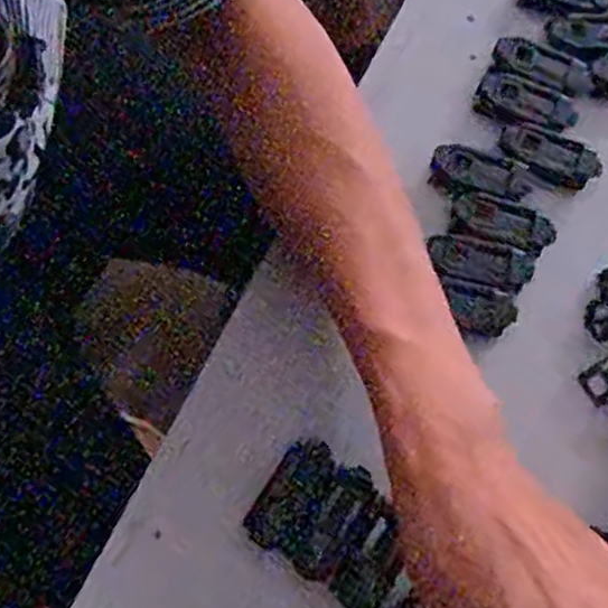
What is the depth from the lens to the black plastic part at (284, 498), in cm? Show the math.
Edge pixels: (324, 442), (262, 548)
Real size across the line of sight ≈ 5.6 cm
Apparent size = √((324 - 262)² + (548 - 442)²) = 123 px
Focal length ≈ 760 px
Distance = focal length · real size / apparent size = 760 · 5.6 / 123 = 34.6 cm
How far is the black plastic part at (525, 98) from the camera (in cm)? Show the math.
Edge pixels: (476, 87), (577, 121)
Real size across the line of sight ≈ 5.5 cm
Apparent size = √((577 - 476)² + (121 - 87)²) = 107 px
Distance = focal length · real size / apparent size = 760 · 5.5 / 107 = 39.1 cm
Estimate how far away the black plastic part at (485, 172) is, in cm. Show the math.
Edge pixels: (429, 169), (527, 175)
Real size across the line of sight ≈ 4.9 cm
Apparent size = √((527 - 429)² + (175 - 169)²) = 98 px
Distance = focal length · real size / apparent size = 760 · 4.9 / 98 = 38.0 cm
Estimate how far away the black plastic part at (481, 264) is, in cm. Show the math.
Edge pixels: (427, 248), (532, 276)
Real size across the line of sight ≈ 5.2 cm
Apparent size = √((532 - 427)² + (276 - 248)²) = 109 px
Distance = focal length · real size / apparent size = 760 · 5.2 / 109 = 36.3 cm
